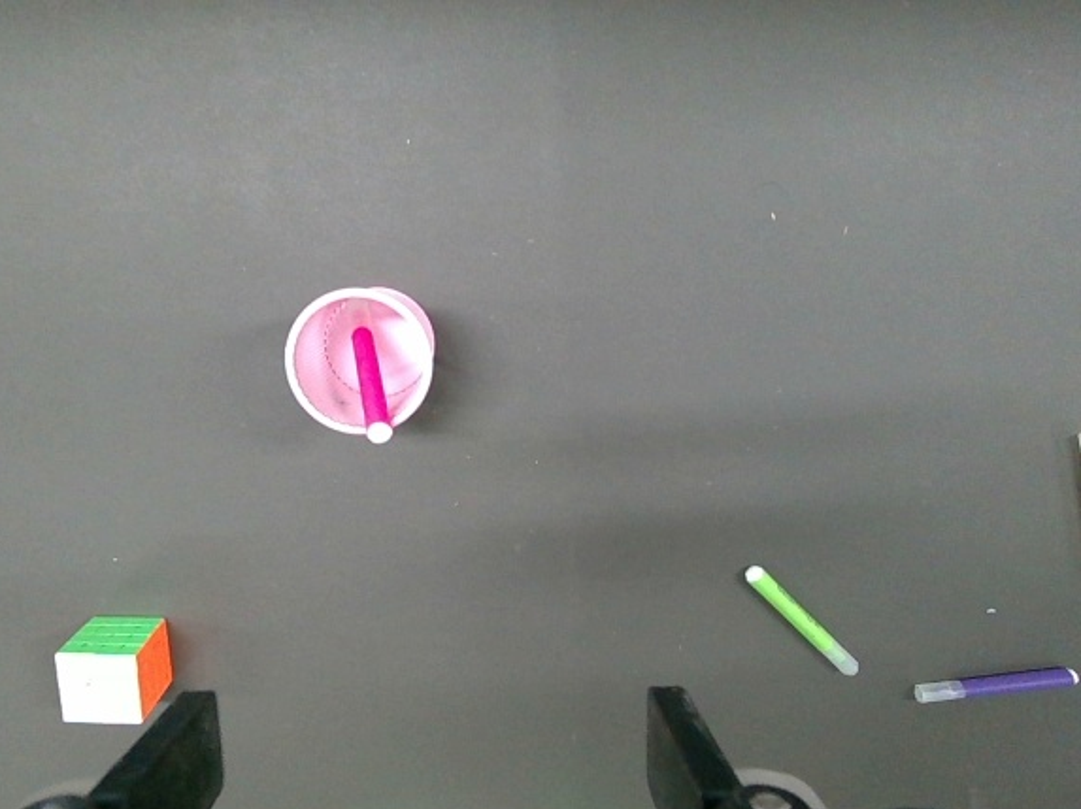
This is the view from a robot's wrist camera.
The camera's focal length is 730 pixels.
Give me the range from the camera to the colour cube at (116, 668). (in cm)
About 54 cm from the camera.
Exceeds 4.5 cm in width: the colour cube at (116, 668)?
Yes
